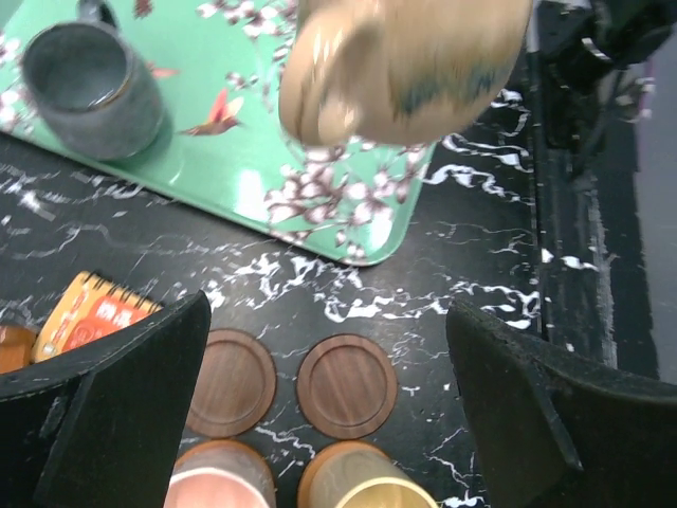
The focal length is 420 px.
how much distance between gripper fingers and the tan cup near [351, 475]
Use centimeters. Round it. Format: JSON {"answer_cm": 18}
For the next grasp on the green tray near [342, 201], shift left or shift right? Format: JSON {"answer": "right"}
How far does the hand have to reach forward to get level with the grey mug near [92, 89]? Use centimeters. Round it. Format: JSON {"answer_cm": 27}
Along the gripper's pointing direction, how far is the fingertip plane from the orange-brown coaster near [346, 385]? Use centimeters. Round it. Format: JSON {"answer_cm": 7}
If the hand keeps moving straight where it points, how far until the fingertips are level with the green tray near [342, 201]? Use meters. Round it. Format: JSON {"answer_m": 0.22}
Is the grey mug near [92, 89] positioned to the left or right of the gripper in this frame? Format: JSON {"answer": "left"}
